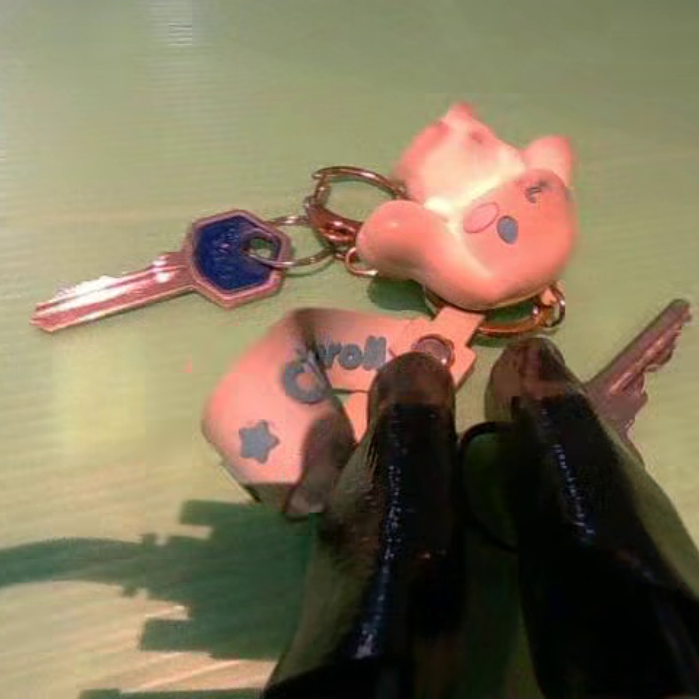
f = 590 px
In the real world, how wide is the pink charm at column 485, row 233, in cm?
Close to 4.1 cm.
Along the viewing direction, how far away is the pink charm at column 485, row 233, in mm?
Estimated at 116 mm.
